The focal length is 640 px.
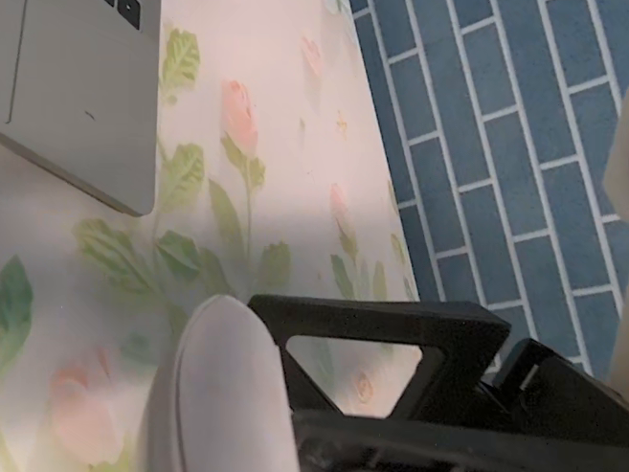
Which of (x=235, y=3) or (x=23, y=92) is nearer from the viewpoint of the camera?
(x=23, y=92)

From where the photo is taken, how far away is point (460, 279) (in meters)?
0.713

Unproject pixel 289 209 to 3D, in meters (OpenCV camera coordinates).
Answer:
(-0.021, -0.016, 0.439)

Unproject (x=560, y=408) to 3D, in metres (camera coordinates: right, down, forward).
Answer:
(0.060, 0.041, 0.178)

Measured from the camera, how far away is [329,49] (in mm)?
584

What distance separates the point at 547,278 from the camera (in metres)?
0.685

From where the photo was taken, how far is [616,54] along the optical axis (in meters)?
0.653

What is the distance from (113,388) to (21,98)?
114mm

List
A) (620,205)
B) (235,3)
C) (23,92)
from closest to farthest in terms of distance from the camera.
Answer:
(620,205), (23,92), (235,3)

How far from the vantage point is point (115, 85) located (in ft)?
0.925

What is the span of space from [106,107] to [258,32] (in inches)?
8.09

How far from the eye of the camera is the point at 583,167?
0.669 meters

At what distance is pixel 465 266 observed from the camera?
27.97 inches

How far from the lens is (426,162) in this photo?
0.716 m

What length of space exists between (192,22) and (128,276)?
0.547 feet

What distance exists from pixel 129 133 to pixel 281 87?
0.675ft

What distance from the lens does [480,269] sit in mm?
706

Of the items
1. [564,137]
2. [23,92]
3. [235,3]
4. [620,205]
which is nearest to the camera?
[620,205]

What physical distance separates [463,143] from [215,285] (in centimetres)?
43.2

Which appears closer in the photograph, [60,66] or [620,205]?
[620,205]

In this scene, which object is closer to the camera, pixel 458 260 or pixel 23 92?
pixel 23 92

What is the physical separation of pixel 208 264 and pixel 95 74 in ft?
0.370

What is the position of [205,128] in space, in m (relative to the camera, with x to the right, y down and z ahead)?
(-0.065, -0.057, 0.363)
